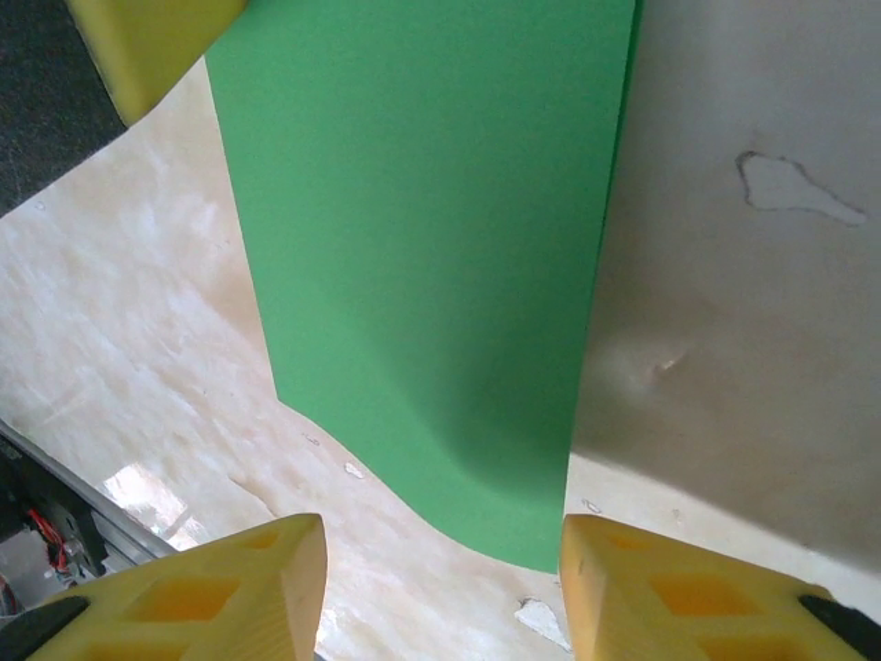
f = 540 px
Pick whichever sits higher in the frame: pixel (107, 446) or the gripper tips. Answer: Pixel (107, 446) is higher in the frame.
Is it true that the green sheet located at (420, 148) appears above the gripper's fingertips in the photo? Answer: Yes.
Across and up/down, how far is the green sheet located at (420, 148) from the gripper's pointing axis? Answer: Shift 0.4 cm to the left and 6.0 cm up.
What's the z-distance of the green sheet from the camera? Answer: It's about 9.8 cm away.
